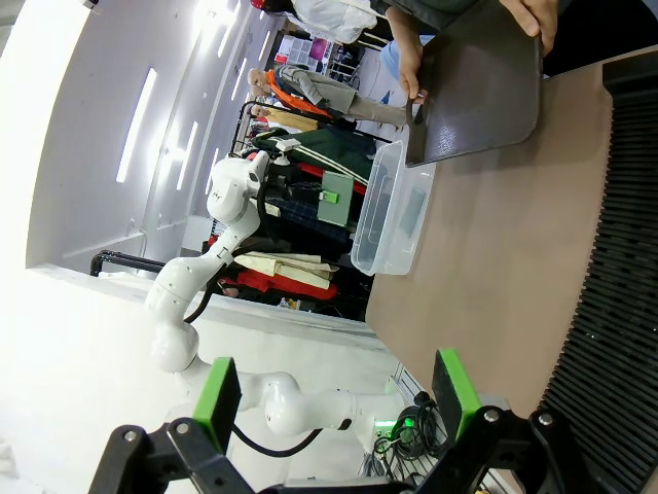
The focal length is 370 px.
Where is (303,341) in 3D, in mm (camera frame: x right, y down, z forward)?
(-55, 229, 1023)

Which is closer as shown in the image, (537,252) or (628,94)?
(628,94)

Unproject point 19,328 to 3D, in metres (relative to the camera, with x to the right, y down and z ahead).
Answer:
(-1.014, 0.233, 0.939)

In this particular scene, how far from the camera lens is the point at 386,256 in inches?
31.76

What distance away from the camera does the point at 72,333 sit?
95.3 cm

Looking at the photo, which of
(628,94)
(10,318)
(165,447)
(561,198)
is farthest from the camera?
(10,318)

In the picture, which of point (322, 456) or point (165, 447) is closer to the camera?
point (165, 447)

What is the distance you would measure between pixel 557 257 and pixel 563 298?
0.174ft

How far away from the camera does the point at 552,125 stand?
16.99 inches

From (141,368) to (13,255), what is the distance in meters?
0.709

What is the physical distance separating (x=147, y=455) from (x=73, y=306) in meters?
1.114

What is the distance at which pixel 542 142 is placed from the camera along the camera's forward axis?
452mm

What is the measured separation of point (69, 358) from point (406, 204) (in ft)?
3.525

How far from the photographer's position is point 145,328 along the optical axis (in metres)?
0.964

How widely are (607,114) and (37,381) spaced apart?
5.058 feet

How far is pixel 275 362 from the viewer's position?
1.023m

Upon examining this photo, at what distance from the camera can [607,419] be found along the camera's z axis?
26.6cm

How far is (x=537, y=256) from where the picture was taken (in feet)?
1.438

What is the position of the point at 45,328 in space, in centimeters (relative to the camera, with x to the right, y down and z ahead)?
(-88.1, 22.2, 94.7)

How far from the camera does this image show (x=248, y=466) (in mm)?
1023

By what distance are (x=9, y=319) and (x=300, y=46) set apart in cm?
464.7

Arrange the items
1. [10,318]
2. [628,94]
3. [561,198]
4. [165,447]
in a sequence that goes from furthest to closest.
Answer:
[10,318], [561,198], [628,94], [165,447]

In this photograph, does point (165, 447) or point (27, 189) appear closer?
point (165, 447)
